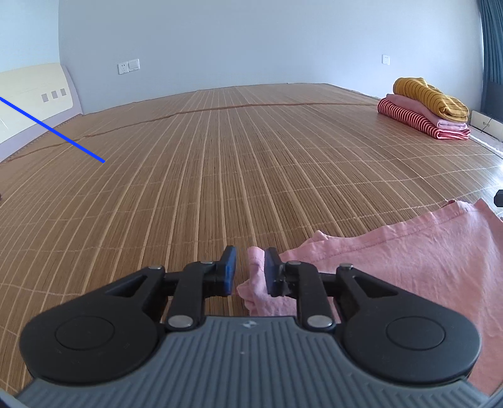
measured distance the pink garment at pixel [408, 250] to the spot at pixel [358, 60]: 199.3 cm
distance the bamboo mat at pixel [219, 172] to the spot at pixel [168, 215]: 11.6 cm
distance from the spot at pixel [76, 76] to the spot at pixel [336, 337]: 212.6 cm
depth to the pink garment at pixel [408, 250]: 19.5 cm
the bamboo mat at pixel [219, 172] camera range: 35.0 cm
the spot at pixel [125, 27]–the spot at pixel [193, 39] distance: 54.6 cm
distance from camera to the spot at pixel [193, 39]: 135.9 cm
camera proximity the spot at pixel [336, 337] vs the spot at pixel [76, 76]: the spot at pixel [336, 337]
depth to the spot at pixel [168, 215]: 26.4 cm
